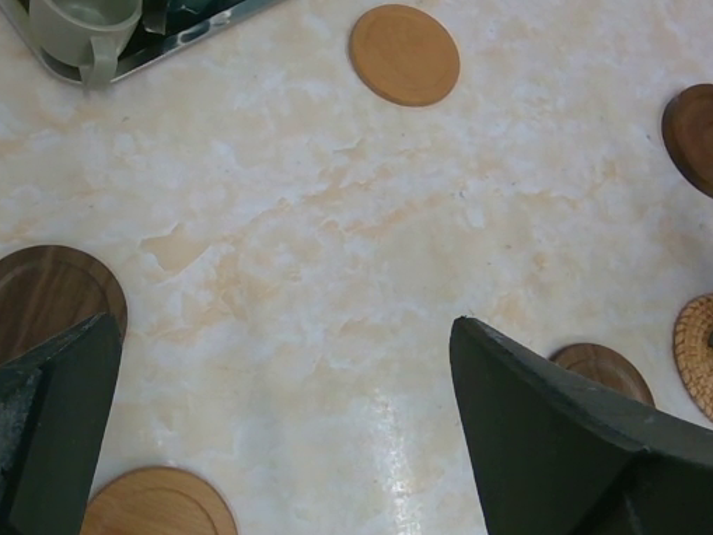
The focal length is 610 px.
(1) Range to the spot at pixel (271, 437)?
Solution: Around 14.0 in.
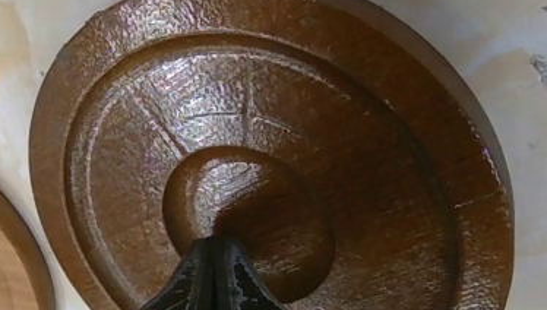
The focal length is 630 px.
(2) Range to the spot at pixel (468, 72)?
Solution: Around 4.6 in.
